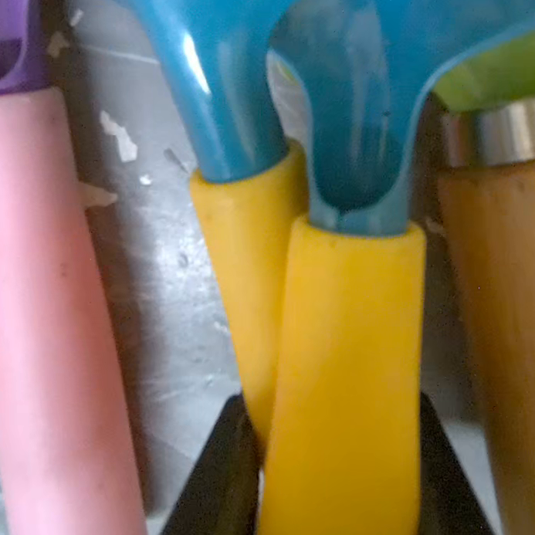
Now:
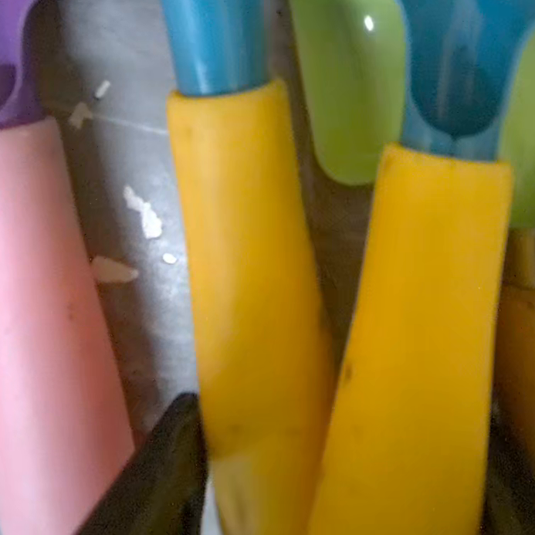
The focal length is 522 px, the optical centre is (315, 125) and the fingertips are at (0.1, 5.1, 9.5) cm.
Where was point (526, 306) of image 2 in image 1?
[471, 184]
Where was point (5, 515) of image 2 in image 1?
[4, 453]
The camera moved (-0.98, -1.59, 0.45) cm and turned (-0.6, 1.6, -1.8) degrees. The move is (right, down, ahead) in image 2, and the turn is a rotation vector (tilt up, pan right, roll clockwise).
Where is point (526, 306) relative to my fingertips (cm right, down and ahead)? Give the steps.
Match in image 1: (471, 184)
Lens distortion: small
Corrected for the turn = (471, 184) rotated by (0.6, -1.6, 1.8) degrees = (453, 183)
Shift in y = 183 - 306 = -123 px
Pixels from centre = 183 - 125 = 58 px
Depth = (focal length · move down - pixels from centre · move ahead) / shift = (522 · (-1.59) - 58 · 0.45) / (-123) = (-829.98 - 26.1) / (-123) = -856.08 / (-123) = 7.0 cm
Right of the camera = (x - centre x) · depth / focal length = (526 - 315) · 7.0 / 522 = 2.8 cm
Down from the camera = (y - centre y) · depth / focal length = (306 - 125) · 7.0 / 522 = 2.4 cm
Offset = (right, down, depth) - fingertips = (2.8, 2.4, 7.0) - (0.1, 5.1, 9.5) = (2.7, -2.7, -2.5) cm
Would closing now pinch that exact spot? no
